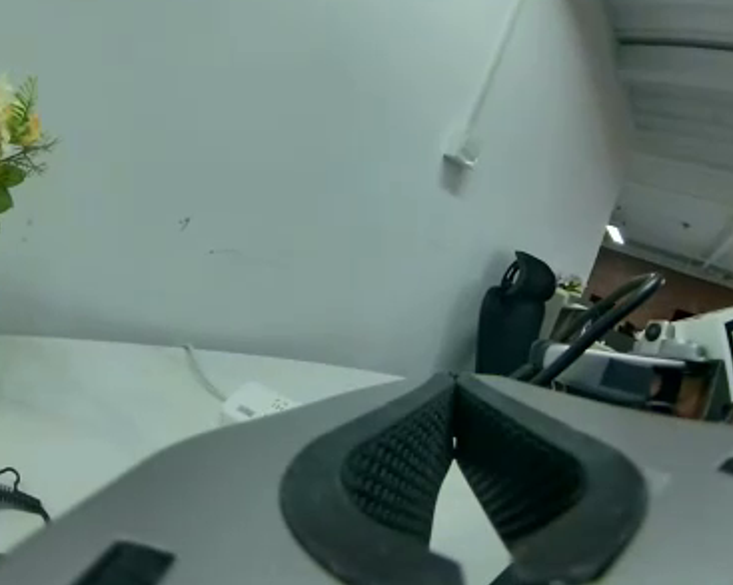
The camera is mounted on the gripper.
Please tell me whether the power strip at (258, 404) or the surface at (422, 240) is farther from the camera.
the surface at (422, 240)
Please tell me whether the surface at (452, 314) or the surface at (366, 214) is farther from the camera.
the surface at (452, 314)
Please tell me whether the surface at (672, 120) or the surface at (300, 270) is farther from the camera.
the surface at (672, 120)
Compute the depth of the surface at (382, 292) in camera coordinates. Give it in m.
~0.801 meters
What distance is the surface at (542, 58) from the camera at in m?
~0.730 meters
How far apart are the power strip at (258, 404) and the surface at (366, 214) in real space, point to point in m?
~0.429 meters
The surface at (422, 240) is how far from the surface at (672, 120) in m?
~2.474 meters
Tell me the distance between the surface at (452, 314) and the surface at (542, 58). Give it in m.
~0.993 meters
